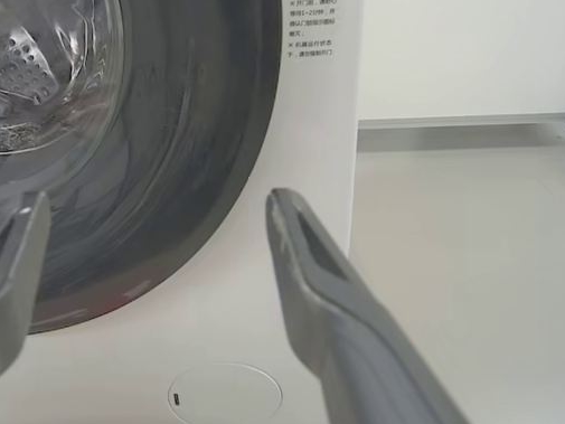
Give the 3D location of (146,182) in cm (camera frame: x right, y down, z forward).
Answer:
(-10.0, -2.2, 39.8)

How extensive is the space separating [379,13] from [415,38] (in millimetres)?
81

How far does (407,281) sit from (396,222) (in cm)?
15.7

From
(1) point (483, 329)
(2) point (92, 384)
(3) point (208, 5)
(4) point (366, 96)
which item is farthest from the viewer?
(4) point (366, 96)

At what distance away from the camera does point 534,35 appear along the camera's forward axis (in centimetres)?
105.2

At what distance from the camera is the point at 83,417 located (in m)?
0.55

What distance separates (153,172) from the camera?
395 mm

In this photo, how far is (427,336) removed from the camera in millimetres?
768

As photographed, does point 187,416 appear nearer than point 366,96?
Yes

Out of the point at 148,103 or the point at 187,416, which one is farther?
the point at 187,416

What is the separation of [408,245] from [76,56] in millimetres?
668

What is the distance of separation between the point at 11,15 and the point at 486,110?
940 millimetres

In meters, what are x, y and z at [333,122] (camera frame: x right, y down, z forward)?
(0.036, -0.065, 0.414)

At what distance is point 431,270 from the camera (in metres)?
0.88

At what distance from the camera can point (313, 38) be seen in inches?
14.80

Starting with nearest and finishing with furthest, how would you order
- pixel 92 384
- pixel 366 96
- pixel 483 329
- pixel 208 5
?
1. pixel 208 5
2. pixel 92 384
3. pixel 483 329
4. pixel 366 96

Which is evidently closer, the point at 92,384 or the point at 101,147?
the point at 101,147

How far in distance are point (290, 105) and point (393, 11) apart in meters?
0.67

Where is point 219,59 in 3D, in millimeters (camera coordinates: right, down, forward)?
(-41, -99, 355)

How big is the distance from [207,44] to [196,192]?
0.11m

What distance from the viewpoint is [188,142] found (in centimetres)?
38.3

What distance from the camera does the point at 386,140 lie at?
1203mm

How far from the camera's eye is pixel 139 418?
56.2 cm
